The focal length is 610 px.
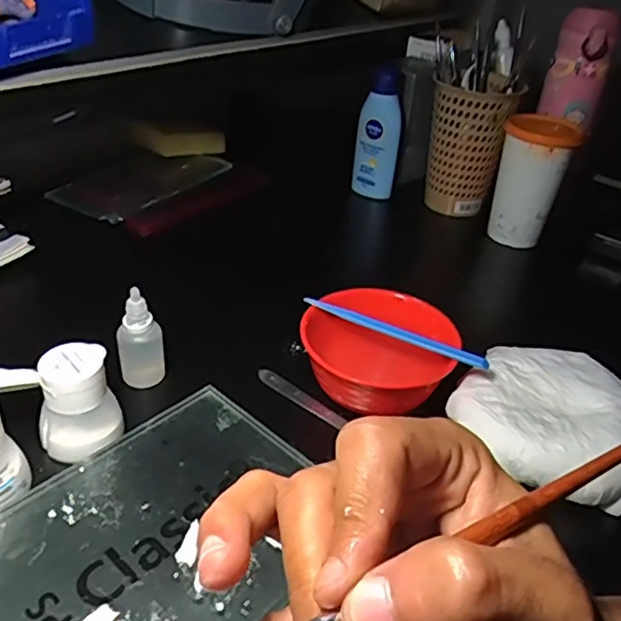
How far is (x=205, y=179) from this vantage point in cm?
71.2

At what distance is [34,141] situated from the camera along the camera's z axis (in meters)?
0.633

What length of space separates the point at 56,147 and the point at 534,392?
0.537 meters

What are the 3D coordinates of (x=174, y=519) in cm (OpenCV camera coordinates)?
(-7.7, 11.9, 34.6)

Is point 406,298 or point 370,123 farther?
point 370,123

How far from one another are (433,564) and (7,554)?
0.888 ft

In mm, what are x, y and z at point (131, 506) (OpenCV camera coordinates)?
(-102, 112, 347)

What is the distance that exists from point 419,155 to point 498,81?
0.389ft

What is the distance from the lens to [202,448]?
391mm

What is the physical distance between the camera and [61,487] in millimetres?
357

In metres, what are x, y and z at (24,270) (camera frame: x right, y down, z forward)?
(-0.264, -0.037, 0.563)

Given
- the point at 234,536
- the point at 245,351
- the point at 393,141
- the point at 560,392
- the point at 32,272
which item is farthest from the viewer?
the point at 245,351

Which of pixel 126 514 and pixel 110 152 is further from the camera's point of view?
pixel 110 152

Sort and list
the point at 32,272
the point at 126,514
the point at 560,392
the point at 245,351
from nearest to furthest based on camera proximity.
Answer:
1. the point at 126,514
2. the point at 560,392
3. the point at 32,272
4. the point at 245,351

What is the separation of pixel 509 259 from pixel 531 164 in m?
0.115

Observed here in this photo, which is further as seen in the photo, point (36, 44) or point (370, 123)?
point (370, 123)

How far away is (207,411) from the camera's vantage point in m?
0.418

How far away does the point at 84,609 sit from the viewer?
30.1cm

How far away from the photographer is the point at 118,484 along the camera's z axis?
357 mm

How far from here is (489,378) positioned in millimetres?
420

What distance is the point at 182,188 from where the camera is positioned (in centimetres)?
69.6

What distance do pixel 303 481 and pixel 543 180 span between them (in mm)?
521

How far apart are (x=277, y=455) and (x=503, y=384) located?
16.2 cm
